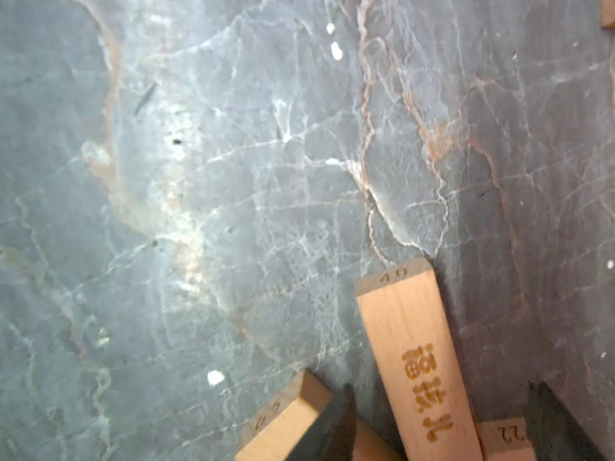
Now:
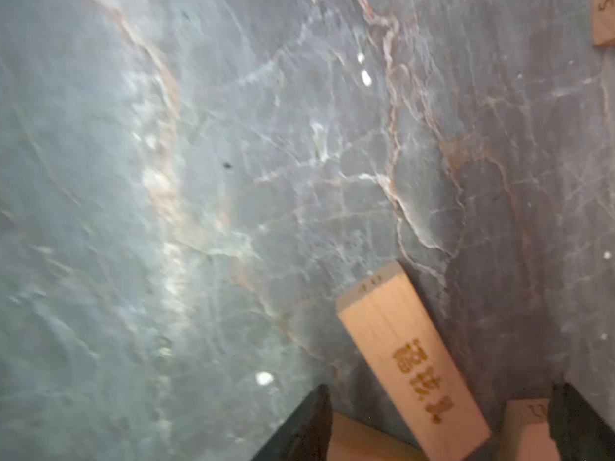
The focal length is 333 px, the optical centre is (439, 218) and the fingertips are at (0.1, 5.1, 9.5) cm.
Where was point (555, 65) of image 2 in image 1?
[556, 46]
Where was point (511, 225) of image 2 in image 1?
[500, 225]
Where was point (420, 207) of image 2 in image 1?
[395, 199]
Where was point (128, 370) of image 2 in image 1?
[63, 359]
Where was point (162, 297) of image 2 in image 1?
[102, 282]
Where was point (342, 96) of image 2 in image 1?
[308, 70]
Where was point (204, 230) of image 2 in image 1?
[150, 212]
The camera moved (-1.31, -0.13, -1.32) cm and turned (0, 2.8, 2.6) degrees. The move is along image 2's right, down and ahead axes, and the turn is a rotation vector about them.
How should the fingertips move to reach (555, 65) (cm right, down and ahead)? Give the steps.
Same point in image 1: (556, 46)
Lens distortion: small
Without the rotation = (556, 46) rotated by (0, -2.8, -2.6) degrees = (530, 44)
Shift in x = 530 − 555 = -25 px
Pixels from centre = 530 − 439 = 91 px
Depth = (focal length × move right − pixels from centre × move ahead) ÷ shift = (333 × (-1.31) − 91 × (-1.32)) ÷ (-25) = (-436.23 − (-120.12)) ÷ (-25) = -316.11 ÷ (-25) = 12.6 cm
Right of the camera ≈ 4.4 cm
Down from the camera ≈ -5.4 cm
Offset = (right, down, depth) − fingertips = (4.4, -5.4, 12.6) − (0.1, 5.1, 9.5) = (4.3, -10.5, 3.1) cm
Between the fingers? no
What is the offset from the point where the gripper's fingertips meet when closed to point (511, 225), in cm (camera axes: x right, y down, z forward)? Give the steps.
Same point in image 1: (500, 225)
Lens distortion: small
Without the rotation = (500, 225) rotated by (0, -2.8, -2.6) degrees = (484, 223)
Shift in x = 484 − 511 = -27 px
Pixels from centre = 484 − 439 = 45 px
Depth = (focal length × move right − pixels from centre × move ahead) ÷ shift = (333 × (-1.31) − 45 × (-1.32)) ÷ (-27) = (-436.23 − (-59.4)) ÷ (-27) = -376.83 ÷ (-27) = 14.0 cm
Right of the camera = (x − centre x) × depth ÷ focal length = (511 − 439) × 14.0 ÷ 333 = 3.0 cm
Down from the camera = (y − centre y) × depth ÷ focal length = (225 − 218) × 14.0 ÷ 333 = 0.3 cm
Offset = (right, down, depth) − fingertips = (3.0, 0.3, 14.0) − (0.1, 5.1, 9.5) = (2.9, -4.8, 4.5) cm
Between the fingers? no
